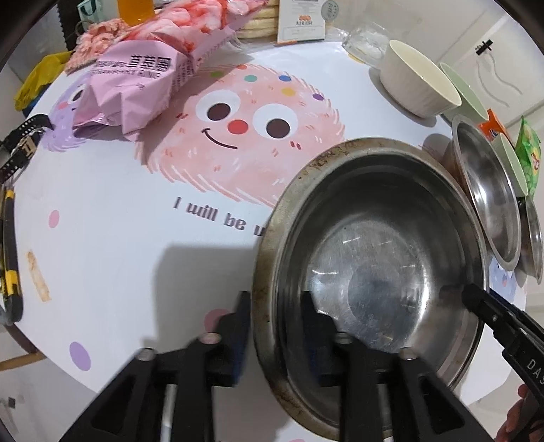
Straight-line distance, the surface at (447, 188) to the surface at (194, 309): 18.8 centimeters.
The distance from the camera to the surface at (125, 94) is 9.2 centimeters.
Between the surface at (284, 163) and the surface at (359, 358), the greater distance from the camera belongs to the surface at (284, 163).
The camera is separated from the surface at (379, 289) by 13.4 centimeters.
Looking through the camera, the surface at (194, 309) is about 12.0 centimeters away.
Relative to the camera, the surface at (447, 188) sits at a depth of 11.4 centimeters.
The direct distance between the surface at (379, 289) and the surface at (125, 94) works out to 21.1 centimeters.
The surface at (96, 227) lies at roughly 12.1 centimeters from the camera.
